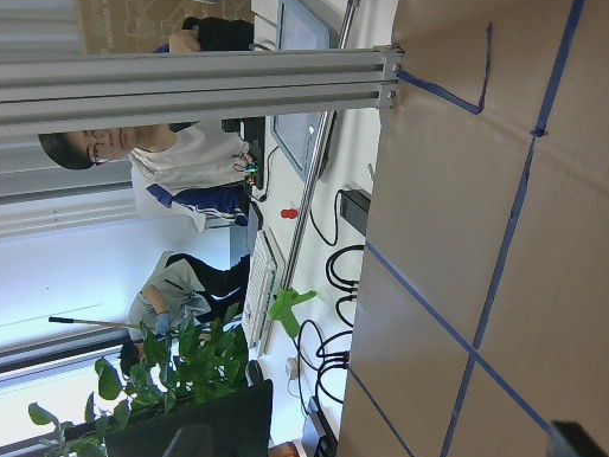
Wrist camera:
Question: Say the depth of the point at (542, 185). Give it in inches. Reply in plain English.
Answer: Close to 18.2 inches.

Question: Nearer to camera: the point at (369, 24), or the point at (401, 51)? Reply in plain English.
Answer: That would be the point at (401, 51).

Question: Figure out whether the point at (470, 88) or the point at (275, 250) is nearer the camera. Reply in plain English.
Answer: The nearer one is the point at (470, 88).

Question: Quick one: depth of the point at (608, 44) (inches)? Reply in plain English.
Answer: Roughly 15.2 inches.

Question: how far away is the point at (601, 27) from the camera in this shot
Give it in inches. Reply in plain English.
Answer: I'd estimate 15.4 inches.

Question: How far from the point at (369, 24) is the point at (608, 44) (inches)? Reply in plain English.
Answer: Just about 18.2 inches.

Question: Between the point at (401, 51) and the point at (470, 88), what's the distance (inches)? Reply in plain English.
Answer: Best guess: 4.5 inches.

